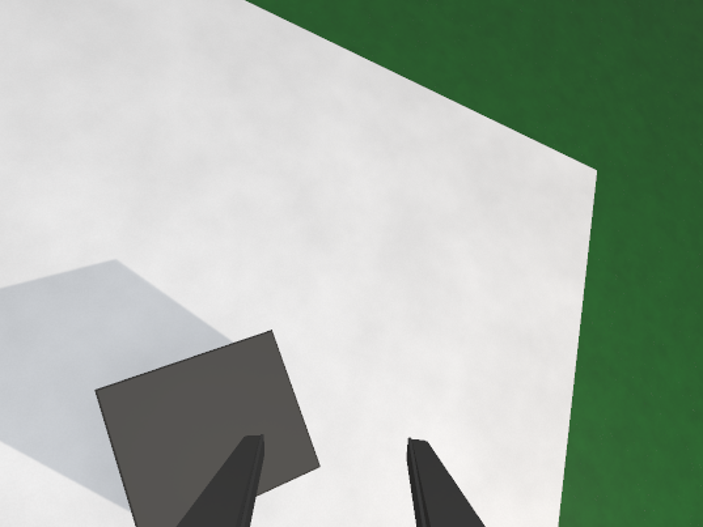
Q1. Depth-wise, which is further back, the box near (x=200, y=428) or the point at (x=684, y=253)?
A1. The point at (x=684, y=253)

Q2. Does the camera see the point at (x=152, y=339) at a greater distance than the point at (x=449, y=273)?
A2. No

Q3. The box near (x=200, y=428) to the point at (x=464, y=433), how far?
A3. About 17.3 centimetres

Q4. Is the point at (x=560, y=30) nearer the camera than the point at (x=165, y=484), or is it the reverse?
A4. The point at (x=165, y=484)

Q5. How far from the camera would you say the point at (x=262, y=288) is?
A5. About 30.2 centimetres

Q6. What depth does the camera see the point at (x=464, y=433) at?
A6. About 32.0 centimetres

